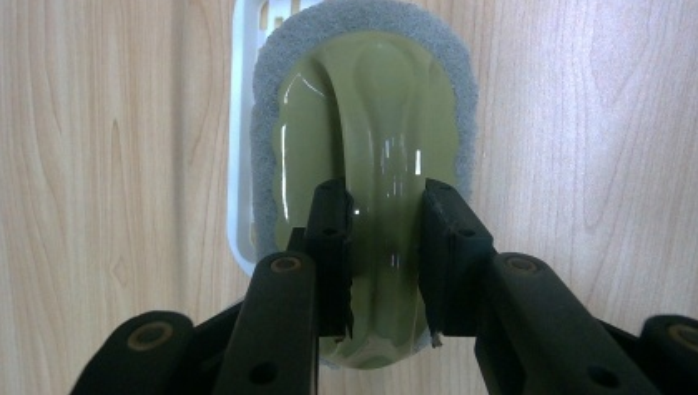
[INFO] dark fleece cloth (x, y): not visible
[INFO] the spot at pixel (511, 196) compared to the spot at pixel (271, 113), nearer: the spot at pixel (271, 113)
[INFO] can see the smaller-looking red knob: no
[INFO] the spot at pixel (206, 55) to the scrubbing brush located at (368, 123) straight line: 16.0cm
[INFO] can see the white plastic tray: yes
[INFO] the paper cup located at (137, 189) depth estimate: no paper cup in view
